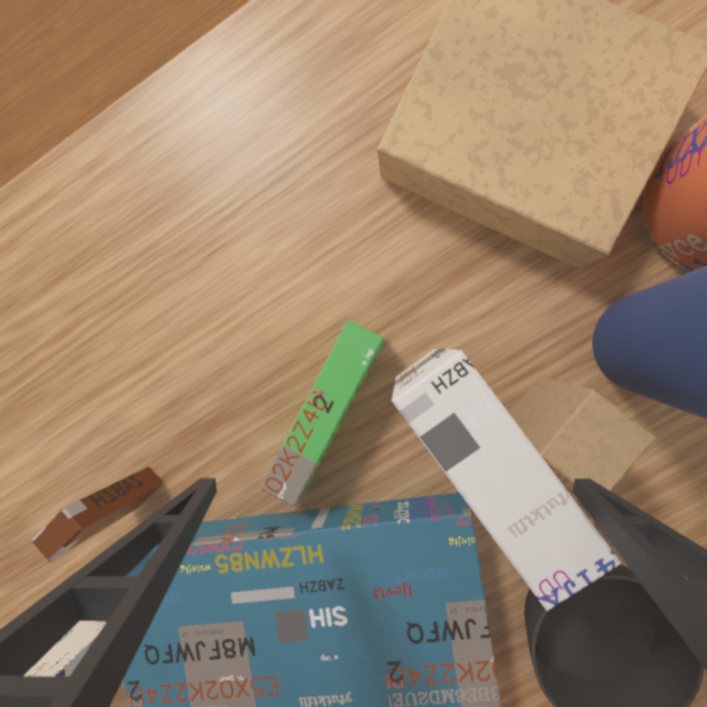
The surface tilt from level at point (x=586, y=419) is 0°.
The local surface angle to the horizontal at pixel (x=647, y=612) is 1°.
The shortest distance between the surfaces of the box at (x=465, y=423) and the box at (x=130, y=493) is 12.8 cm.
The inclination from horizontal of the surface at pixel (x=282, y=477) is 0°.
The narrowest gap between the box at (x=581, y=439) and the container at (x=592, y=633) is 4.2 cm.
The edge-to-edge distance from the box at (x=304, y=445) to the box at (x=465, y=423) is 1.3 cm.
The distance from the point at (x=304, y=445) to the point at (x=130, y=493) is 8.4 cm.
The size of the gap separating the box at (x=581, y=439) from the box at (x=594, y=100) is 5.2 cm.
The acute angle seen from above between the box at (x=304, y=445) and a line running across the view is 62°.
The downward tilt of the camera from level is 84°.
